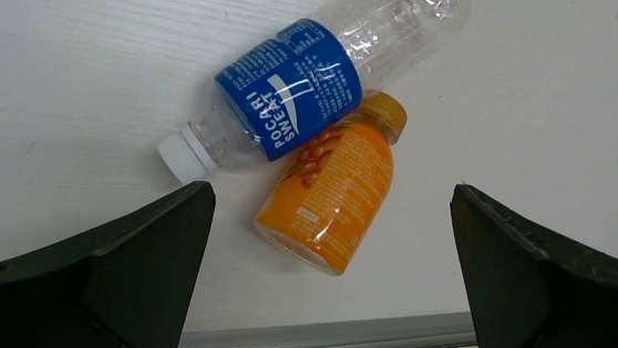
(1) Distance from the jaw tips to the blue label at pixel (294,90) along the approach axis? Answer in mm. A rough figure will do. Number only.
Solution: 87
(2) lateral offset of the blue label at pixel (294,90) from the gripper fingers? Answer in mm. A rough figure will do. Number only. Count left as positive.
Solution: +23
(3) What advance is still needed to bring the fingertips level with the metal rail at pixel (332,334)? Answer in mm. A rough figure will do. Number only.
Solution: 17
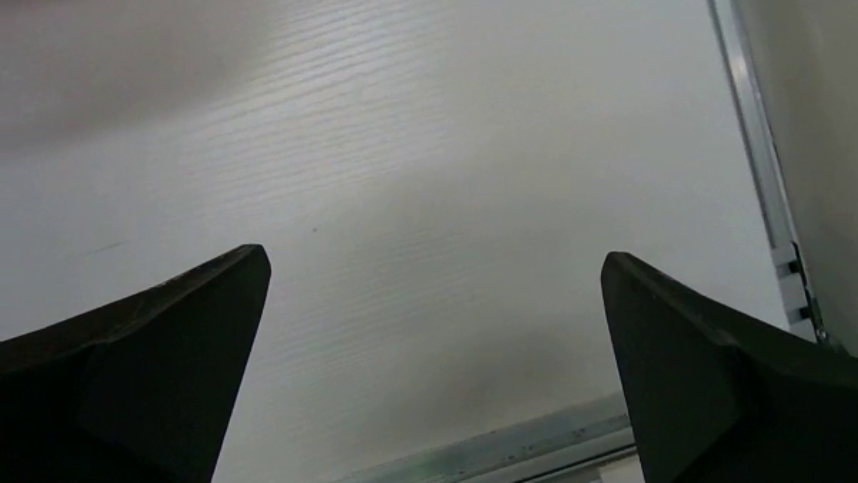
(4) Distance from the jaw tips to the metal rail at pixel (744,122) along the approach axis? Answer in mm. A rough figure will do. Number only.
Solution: 168
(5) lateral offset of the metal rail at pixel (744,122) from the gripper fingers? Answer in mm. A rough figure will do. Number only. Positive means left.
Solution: -178
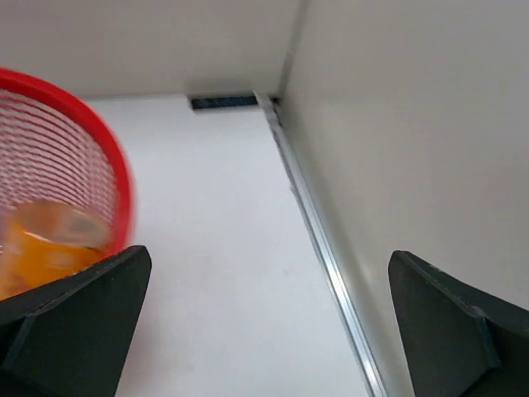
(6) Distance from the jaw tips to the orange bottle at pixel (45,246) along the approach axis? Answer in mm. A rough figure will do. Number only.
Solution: 72
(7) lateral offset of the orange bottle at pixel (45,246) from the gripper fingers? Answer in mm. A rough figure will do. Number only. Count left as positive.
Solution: +158
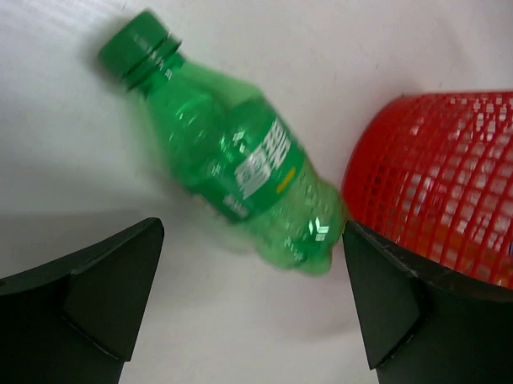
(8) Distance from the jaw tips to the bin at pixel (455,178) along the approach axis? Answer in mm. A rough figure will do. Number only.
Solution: 68
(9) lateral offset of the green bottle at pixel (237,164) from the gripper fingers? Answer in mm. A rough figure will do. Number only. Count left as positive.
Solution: +6
